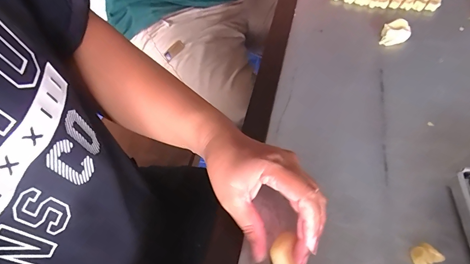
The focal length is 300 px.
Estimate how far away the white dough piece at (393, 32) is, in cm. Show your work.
Edges: (380, 33), (411, 33)
Physical size ~ 5.1 cm
Apparent size = 411 - 380 = 31 px
Depth = focal length * physical size / apparent size = 300 * 5.1 / 31 = 49.4 cm
